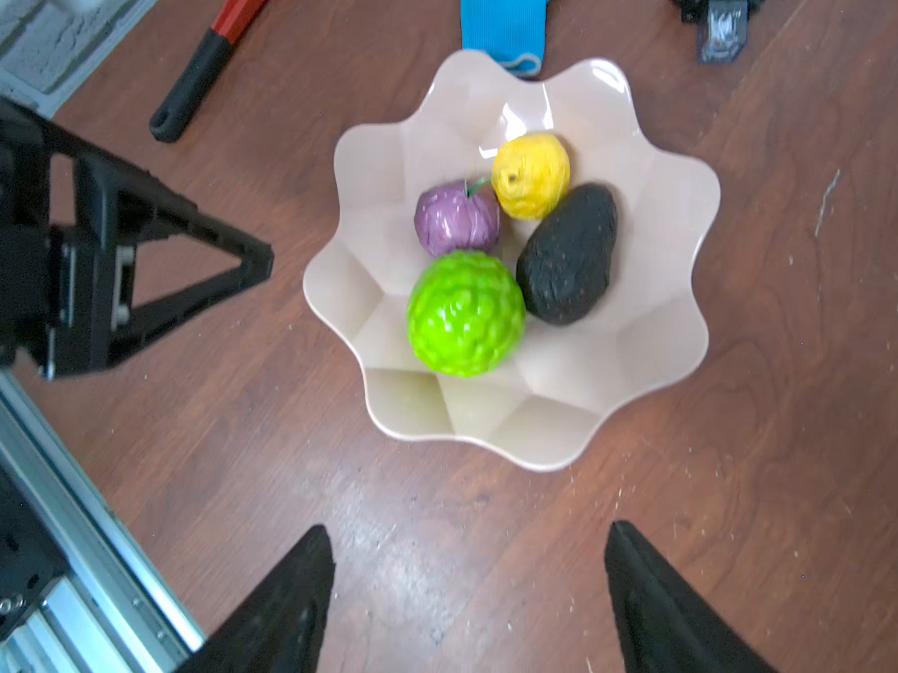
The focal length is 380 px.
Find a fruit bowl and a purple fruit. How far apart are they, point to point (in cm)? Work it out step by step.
Fruit bowl: pixel (530, 410), depth ≈ 24.2 cm
Purple fruit: pixel (458, 208), depth ≈ 24.6 cm
Gap in the image plane ≈ 13.0 cm
Depth gap = 24.6 - 24.2 = 0.4 cm
Distance = sqrt(gap in the image plane^2 + depth gap^2) = sqrt(13.0^2 + 0.4^2) = 13.0 cm
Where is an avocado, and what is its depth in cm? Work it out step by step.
Location: (563, 264)
Edges: (533, 313), (613, 198)
Span in the image = sqrt((613 - 533)^2 + (313 - 198)^2) = 140 px
Actual span ≈ 8.5 cm
Depth = focal length * actual span / span in the image = 380 * 8.5 / 140 = 23.1 cm
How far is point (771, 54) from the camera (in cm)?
30.8
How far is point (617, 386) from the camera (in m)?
0.227
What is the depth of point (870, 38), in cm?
30.2
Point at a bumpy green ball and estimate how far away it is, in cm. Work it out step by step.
Location: (466, 304)
Edges: (409, 303), (524, 324)
Span in the image = sqrt((524 - 409)^2 + (324 - 303)^2) = 117 px
Actual span ≈ 6.9 cm
Depth = focal length * actual span / span in the image = 380 * 6.9 / 117 = 22.4 cm
